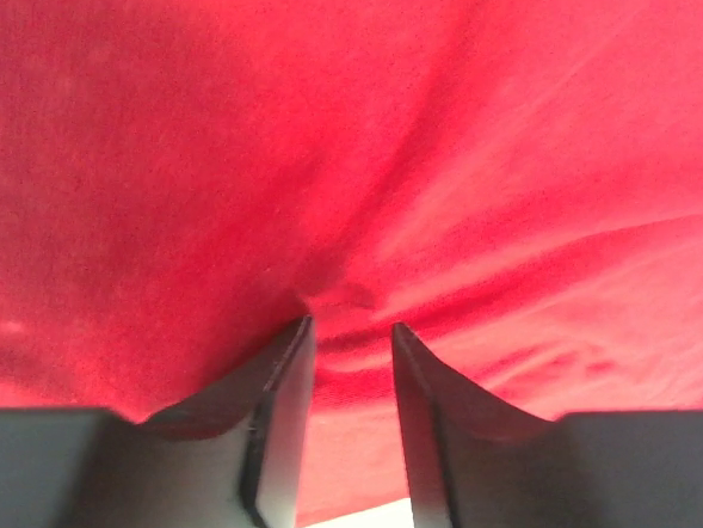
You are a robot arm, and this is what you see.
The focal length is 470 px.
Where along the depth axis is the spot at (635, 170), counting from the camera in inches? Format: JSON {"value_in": 5.8}
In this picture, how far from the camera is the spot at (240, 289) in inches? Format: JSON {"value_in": 5.1}
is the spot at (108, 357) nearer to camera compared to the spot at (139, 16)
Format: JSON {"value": false}
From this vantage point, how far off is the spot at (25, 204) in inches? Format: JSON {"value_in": 3.8}
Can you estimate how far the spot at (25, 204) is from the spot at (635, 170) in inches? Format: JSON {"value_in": 6.5}
